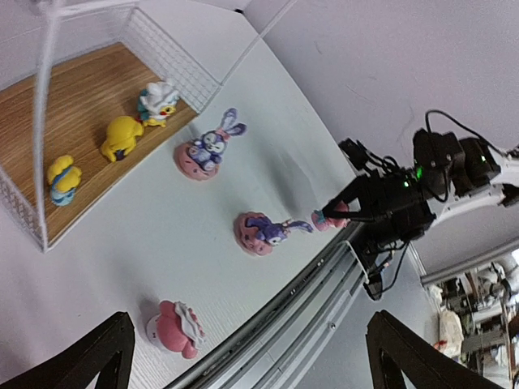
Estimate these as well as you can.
### In the camera's frame, with x right, y down, z forward, what is the (x, y, z) position of the pink toy figurine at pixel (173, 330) in mm?
(-68, 122, 213)

